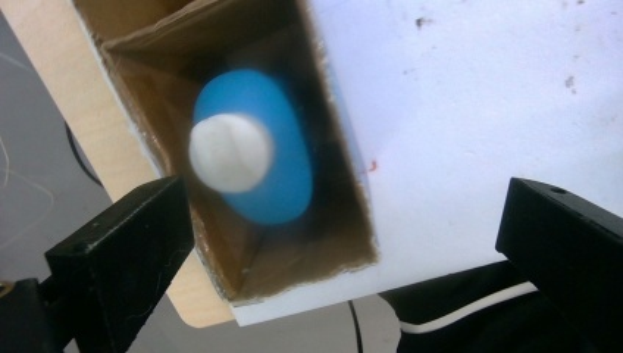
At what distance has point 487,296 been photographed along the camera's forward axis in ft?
1.271

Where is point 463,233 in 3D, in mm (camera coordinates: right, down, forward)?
(159, 59, 332)

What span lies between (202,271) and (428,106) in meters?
0.314

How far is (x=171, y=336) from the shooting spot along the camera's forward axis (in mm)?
1306

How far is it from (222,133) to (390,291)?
422 millimetres

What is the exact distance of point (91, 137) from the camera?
358 mm

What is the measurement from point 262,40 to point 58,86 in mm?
237

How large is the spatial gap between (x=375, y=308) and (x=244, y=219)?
104.8 centimetres

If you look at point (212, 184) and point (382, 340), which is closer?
point (212, 184)

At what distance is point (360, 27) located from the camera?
28.2 cm

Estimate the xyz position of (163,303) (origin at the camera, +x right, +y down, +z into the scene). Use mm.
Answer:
(-587, 502, 1257)

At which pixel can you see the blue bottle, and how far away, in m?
(253,150), 0.127 m

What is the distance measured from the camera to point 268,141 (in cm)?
13.2

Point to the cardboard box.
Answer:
(346,205)

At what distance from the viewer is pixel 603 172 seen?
30.1cm

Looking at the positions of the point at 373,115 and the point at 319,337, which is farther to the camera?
the point at 319,337

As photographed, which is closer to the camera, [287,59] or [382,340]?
[287,59]

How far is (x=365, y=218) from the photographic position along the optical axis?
16.6 cm

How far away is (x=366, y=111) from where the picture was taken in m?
0.304
